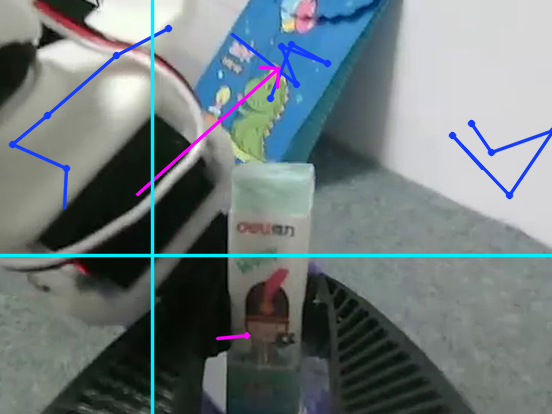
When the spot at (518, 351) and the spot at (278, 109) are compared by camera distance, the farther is the spot at (278, 109).
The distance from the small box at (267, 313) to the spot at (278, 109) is 468 millimeters.
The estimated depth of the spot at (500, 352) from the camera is 383 millimeters.
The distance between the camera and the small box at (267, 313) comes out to 121 millimeters.
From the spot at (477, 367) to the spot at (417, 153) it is 267 millimeters.
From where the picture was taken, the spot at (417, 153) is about 579 millimeters away.
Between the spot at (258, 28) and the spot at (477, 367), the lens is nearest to the spot at (477, 367).
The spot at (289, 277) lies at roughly 117 millimeters from the camera.
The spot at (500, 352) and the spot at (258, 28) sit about 449 millimeters from each other.
